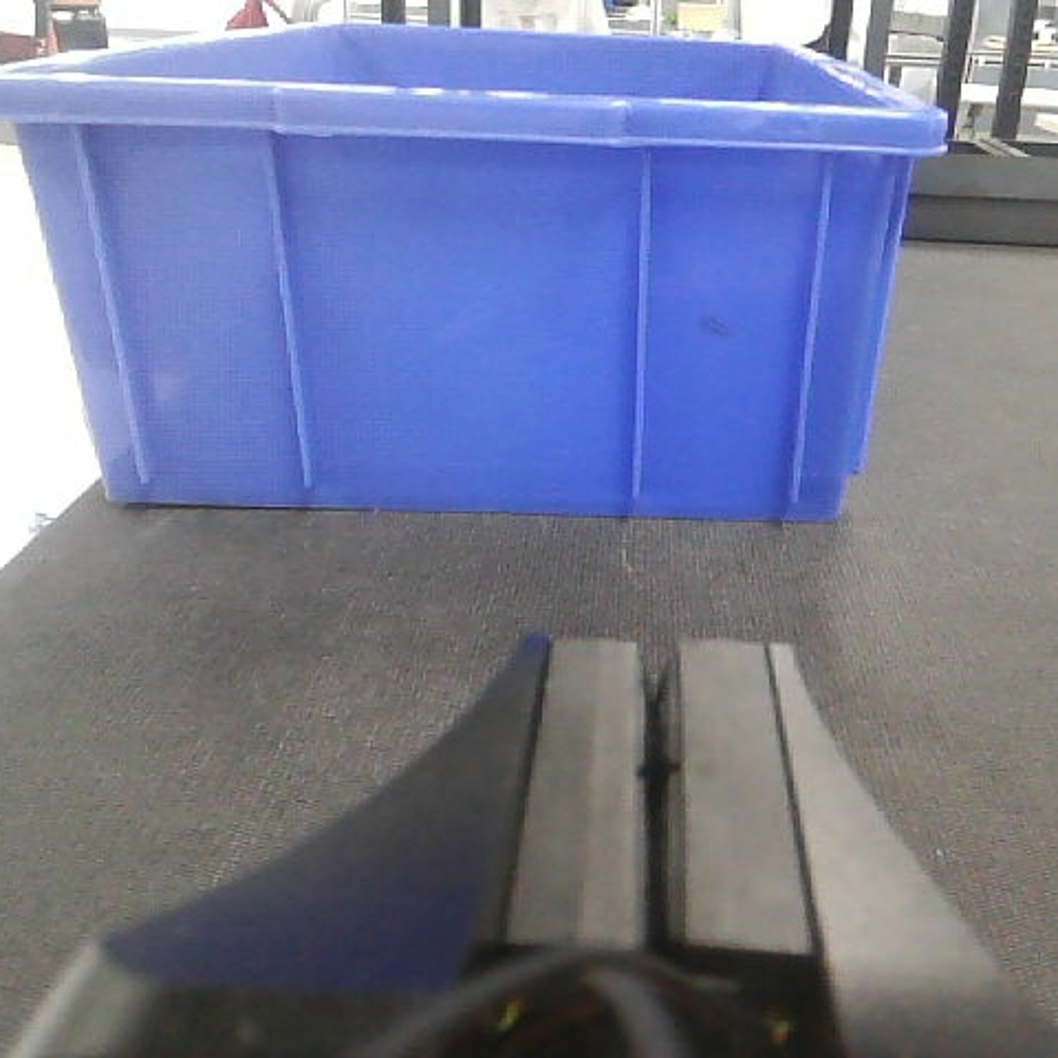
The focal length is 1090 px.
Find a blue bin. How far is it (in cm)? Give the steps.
Pixel: (380, 265)
Endpoints: (51, 259), (891, 280)
Apparent size = √((891 - 51)² + (280 - 259)²) = 840 px
Real size ≈ 32.3 cm
Depth = focal length × real size / apparent size = 1090 × 32.3 / 840 = 41.9 cm
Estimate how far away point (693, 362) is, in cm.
43.3
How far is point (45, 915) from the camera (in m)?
0.264
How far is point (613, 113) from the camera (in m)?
0.380
